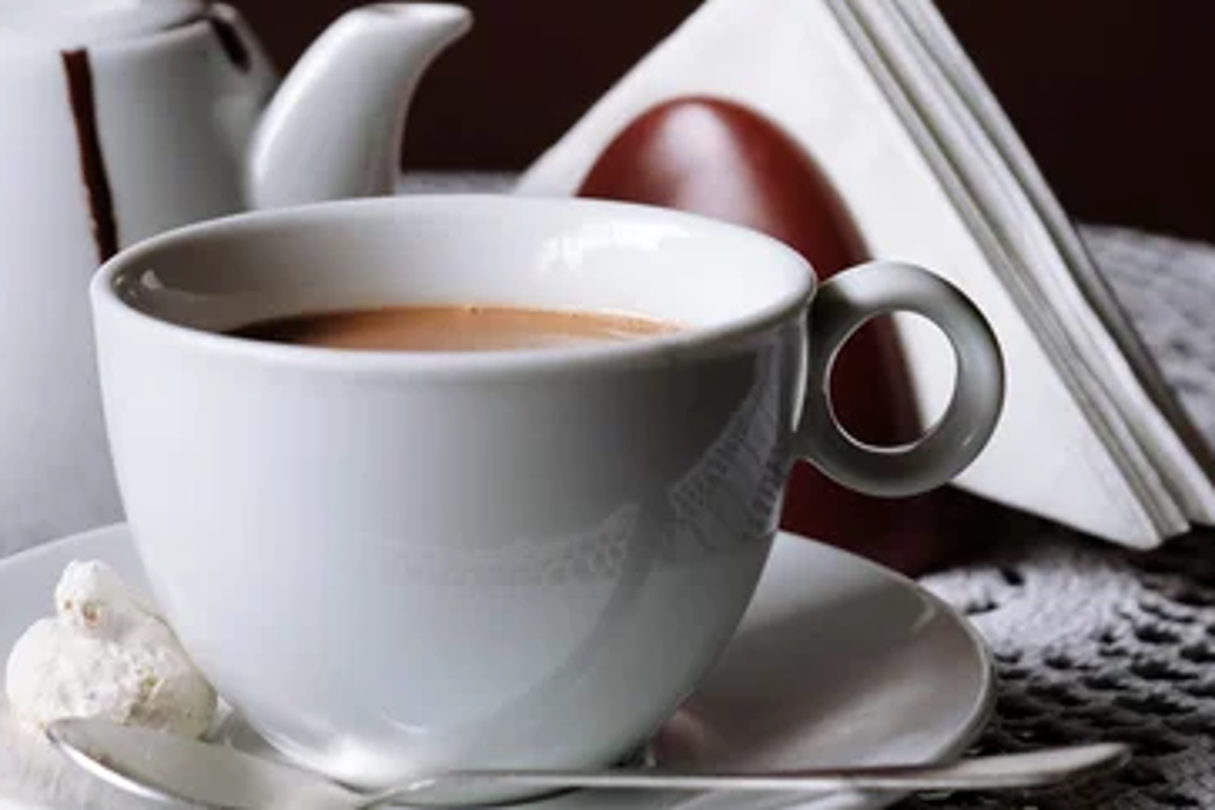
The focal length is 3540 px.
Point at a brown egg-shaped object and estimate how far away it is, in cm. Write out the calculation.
Position in the image: (831, 242)
Edge pixels: (684, 98), (928, 567)
Size in pixels = sqrt((928 - 684)^2 + (567 - 98)^2) = 529 px
Real size ≈ 8.7 cm
Distance from the camera = focal length * real size / size in pixels = 3540 * 8.7 / 529 = 58.2 cm
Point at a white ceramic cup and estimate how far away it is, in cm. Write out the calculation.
Position in the image: (487, 466)
Edge pixels: (132, 513), (1002, 393)
Size in pixels = sqrt((1002 - 132)^2 + (513 - 393)^2) = 878 px
Real size ≈ 11.5 cm
Distance from the camera = focal length * real size / size in pixels = 3540 * 11.5 / 878 = 46.4 cm
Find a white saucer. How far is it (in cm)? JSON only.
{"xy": [744, 717], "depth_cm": 49.1}
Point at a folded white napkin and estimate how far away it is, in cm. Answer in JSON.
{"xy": [935, 212], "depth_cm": 56.7}
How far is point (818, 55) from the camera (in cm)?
58.5
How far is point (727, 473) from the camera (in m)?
0.46
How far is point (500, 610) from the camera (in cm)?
45.6
